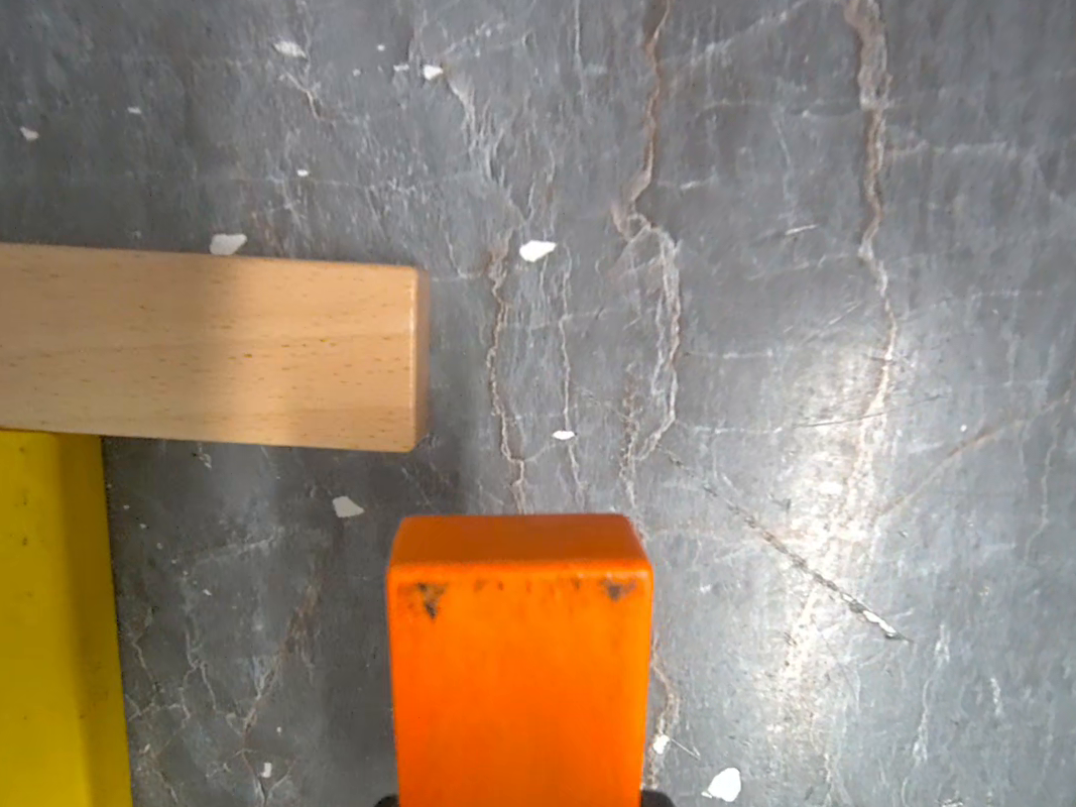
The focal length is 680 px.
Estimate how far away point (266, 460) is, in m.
0.131
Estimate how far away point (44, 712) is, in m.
0.127
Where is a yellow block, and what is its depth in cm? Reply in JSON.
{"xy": [8, 655], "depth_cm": 12.4}
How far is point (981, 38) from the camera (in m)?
0.113
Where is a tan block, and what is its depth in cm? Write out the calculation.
Location: (156, 342)
Opposite edges: (147, 438), (158, 252)
Span in the image = sqrt((158 - 147)**2 + (438 - 252)**2) = 186 px
Physical span ~ 2.9 cm
Depth = focal length * physical span / span in the image = 680 * 2.9 / 186 = 10.6 cm
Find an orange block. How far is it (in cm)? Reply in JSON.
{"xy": [518, 668], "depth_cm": 7.3}
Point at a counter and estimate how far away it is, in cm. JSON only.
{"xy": [1026, 405], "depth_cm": 12.5}
